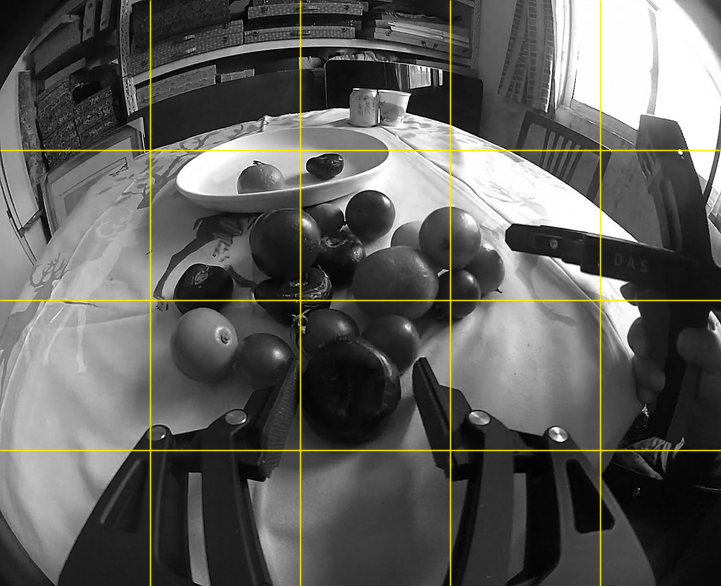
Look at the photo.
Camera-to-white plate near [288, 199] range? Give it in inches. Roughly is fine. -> 8
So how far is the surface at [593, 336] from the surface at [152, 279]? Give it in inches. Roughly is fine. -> 13
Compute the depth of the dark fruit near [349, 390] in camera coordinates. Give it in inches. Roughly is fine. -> 4
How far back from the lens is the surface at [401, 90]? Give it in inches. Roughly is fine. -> 43
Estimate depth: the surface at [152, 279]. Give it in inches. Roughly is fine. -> 7
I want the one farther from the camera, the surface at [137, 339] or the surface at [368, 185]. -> surface at [368, 185]
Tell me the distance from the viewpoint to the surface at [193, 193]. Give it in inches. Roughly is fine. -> 8
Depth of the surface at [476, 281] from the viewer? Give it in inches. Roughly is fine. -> 6
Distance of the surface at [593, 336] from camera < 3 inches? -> no
